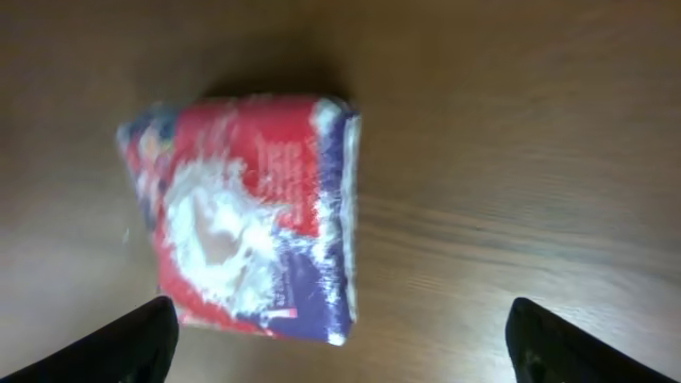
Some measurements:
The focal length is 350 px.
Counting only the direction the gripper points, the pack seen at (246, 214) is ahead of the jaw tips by 7.2 centimeters.
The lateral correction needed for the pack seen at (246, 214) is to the left.
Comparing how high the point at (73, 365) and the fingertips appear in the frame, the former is lower.
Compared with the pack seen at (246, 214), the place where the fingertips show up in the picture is lower.
